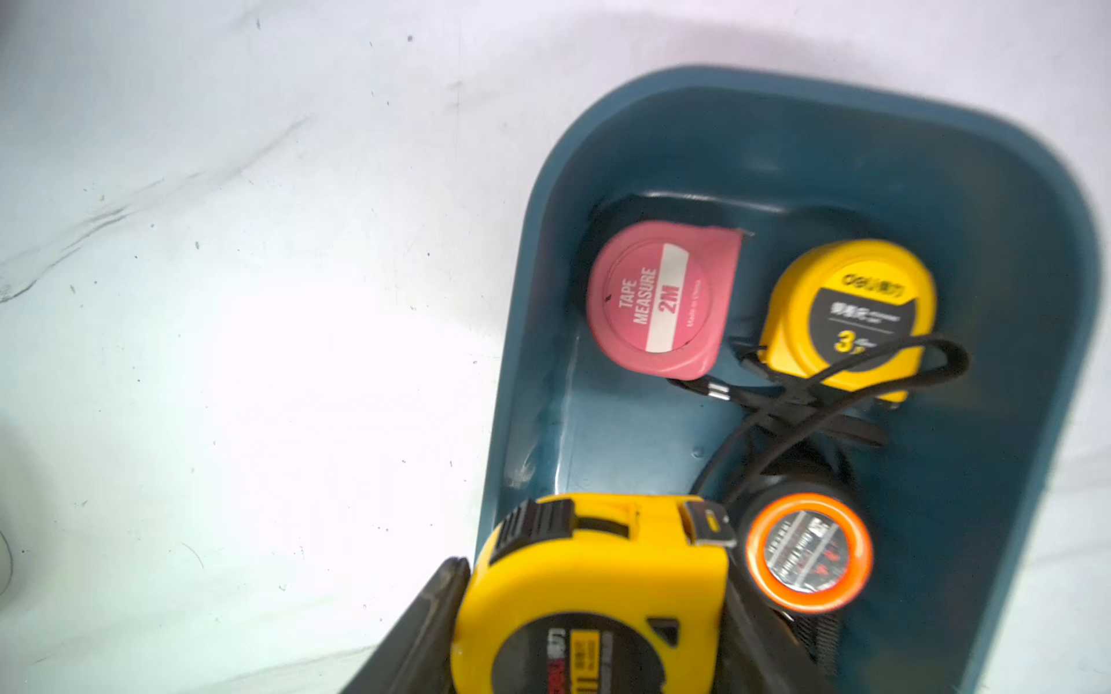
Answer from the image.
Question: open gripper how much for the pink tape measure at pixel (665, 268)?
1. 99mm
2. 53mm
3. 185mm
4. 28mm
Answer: 2. 53mm

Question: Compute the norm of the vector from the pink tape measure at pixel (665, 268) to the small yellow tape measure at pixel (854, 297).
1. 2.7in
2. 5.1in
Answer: 1. 2.7in

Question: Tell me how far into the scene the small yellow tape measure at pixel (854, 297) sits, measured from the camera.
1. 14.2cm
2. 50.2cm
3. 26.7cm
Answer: 1. 14.2cm

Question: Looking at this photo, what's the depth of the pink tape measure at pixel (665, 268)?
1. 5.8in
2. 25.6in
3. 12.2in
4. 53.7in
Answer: 1. 5.8in

